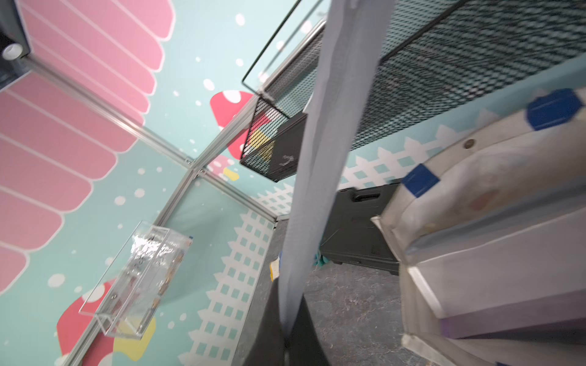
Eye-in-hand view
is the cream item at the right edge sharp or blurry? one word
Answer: Blurry
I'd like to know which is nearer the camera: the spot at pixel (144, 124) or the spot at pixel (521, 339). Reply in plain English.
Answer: That would be the spot at pixel (521, 339).
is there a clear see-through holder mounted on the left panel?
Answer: Yes, a clear box-like holder.
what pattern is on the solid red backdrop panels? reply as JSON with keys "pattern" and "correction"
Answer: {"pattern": "white dots, pink scallop-like shapes and white picket-fence shapes", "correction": "the panels are mainly mint/light blue, not solid red"}
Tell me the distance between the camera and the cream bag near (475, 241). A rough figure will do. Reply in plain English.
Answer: 8 inches, roughly.
